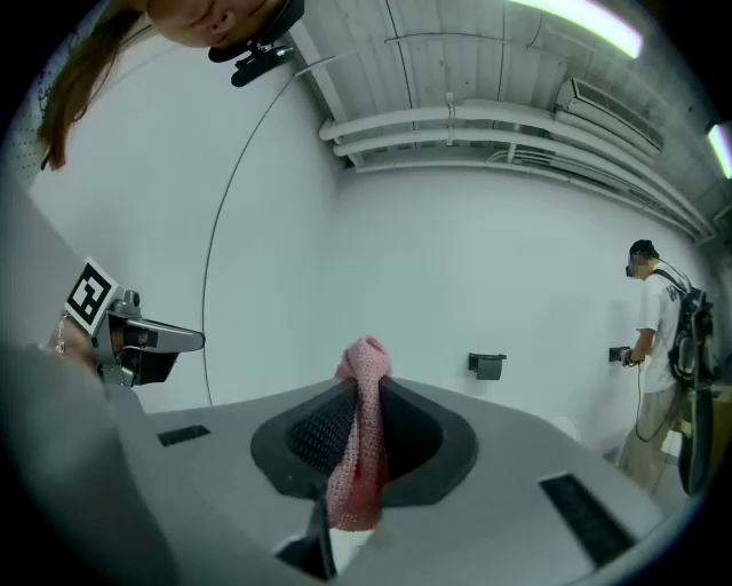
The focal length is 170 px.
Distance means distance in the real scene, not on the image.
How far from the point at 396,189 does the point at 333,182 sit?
0.560 metres

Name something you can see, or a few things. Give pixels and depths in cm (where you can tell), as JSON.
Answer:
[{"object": "person", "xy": [661, 343]}, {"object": "cloth", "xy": [358, 442], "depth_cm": 8.2}]

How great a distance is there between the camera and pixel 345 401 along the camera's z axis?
84mm

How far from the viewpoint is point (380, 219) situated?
1.241m

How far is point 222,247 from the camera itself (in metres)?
0.583

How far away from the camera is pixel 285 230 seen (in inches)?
36.32

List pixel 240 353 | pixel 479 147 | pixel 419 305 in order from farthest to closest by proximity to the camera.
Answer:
1. pixel 479 147
2. pixel 419 305
3. pixel 240 353

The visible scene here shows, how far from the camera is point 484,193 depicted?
1.039 meters

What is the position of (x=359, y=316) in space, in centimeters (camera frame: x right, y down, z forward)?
(-5.0, 14.7, 110.5)

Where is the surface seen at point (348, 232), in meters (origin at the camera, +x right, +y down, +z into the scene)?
(-0.149, -0.473, 1.297)

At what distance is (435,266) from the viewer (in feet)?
3.397

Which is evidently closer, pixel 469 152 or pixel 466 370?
pixel 466 370

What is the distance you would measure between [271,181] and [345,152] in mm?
755

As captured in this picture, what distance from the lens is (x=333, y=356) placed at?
1092 millimetres

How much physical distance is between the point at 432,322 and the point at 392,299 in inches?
10.96

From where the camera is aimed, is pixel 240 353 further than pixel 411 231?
No

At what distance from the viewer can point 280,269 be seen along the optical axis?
0.918 m

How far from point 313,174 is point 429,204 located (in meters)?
0.881
